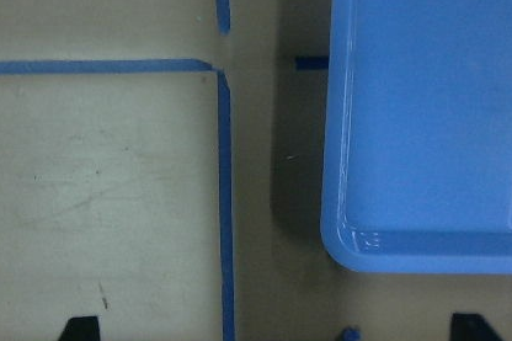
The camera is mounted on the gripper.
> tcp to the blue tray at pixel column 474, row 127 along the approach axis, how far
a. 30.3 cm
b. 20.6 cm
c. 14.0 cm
a
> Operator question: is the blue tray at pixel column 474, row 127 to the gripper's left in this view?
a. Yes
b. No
b
